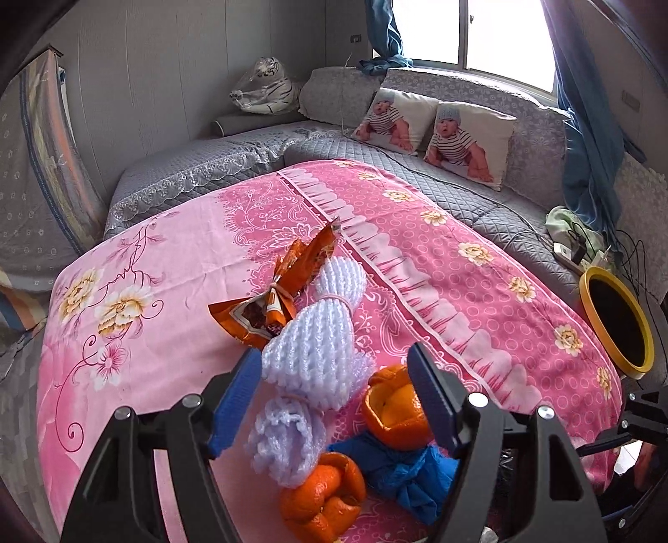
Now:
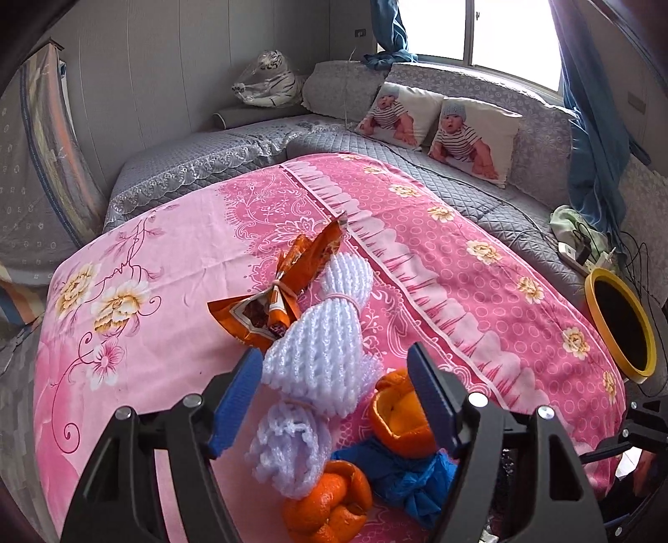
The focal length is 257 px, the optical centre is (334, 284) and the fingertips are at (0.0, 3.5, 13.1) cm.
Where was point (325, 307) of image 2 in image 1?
[318, 306]
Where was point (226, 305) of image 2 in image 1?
[226, 307]
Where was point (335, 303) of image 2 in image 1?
[328, 303]
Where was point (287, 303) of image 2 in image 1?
[283, 305]
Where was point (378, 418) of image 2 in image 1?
[370, 412]
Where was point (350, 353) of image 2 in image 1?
[342, 349]
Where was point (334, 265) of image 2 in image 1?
[328, 268]
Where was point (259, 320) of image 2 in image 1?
[257, 321]
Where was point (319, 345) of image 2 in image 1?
[312, 341]
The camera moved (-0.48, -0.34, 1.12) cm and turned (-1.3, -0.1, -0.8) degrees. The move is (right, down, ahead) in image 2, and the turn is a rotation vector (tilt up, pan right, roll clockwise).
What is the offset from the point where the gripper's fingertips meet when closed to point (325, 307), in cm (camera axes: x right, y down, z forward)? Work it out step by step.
Same point in image 1: (318, 306)
Lens distortion: small
With the camera's turn undone = (318, 306) rotated by (1.3, 0.1, 0.8) degrees = (318, 300)
Disparity in x = 318 - 325 = -7 px, too small to triangulate
Depth ≈ 16.5 cm
Right of the camera = (x - centre x) × depth / focal length = (325 - 334) × 16.5 / 257 = -0.6 cm
Down from the camera = (y - centre y) × depth / focal length = (307 - 284) × 16.5 / 257 = 1.5 cm
Offset = (right, down, depth) - fingertips = (-0.6, 1.5, 16.5) - (0.0, 3.5, 13.1) = (-0.6, -2.0, 3.4) cm
Between the fingers? no
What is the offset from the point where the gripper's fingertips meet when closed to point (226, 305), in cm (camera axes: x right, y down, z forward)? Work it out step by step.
Same point in image 1: (226, 307)
Lens distortion: small
With the camera's turn undone = (226, 307) rotated by (1.3, 0.1, 0.8) degrees = (226, 300)
Disparity in y = 300 - 305 = -5 px, too small to triangulate
Depth ≈ 20.4 cm
Right of the camera ≈ -9.2 cm
Down from the camera ≈ 1.8 cm
Offset = (right, down, depth) - fingertips = (-9.2, 1.8, 20.4) - (0.0, 3.5, 13.1) = (-9.2, -1.7, 7.3) cm
Between the fingers? no
